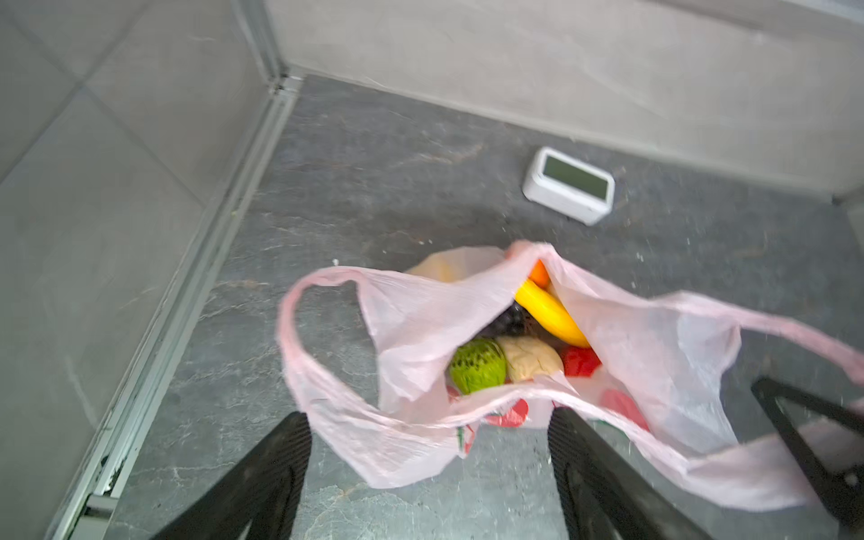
1. Tapping the bag @ (667, 342) on its left edge sends it which way, away from the centre or toward the centre of the image?
away from the centre
2. Which side of the bag @ (667, 342) would you tap to send it away from the middle of the picture, left or right?
left
3. Relative to the red fruit @ (580, 358), is the camera's pointing error a leftward one?
yes
